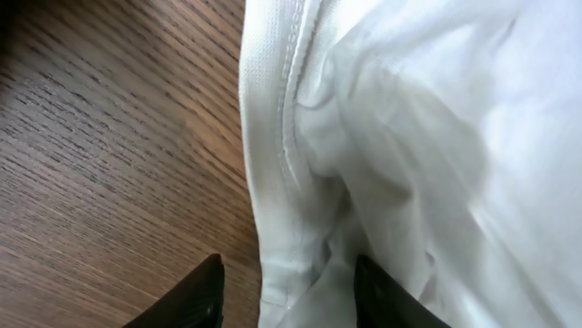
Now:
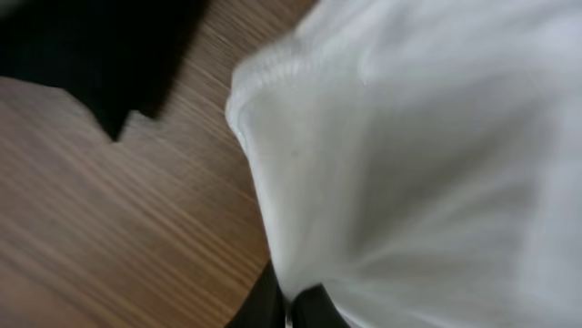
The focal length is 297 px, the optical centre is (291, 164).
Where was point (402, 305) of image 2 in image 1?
out of view
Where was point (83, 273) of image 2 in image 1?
out of view
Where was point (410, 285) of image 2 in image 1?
out of view
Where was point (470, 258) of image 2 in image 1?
out of view
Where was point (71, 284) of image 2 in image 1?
out of view
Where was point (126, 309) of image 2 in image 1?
out of view
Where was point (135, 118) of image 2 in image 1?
out of view
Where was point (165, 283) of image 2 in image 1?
out of view
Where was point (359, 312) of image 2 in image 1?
out of view
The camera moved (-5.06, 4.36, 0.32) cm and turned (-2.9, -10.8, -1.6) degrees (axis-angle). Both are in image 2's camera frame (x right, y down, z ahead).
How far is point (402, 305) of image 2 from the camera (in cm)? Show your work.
Match in image 1: out of view, so can't triangulate
Estimated depth ≈ 14.3 cm
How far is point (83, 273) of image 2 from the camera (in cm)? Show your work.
Match in image 1: out of view, so can't triangulate
Estimated depth ≈ 16.8 cm
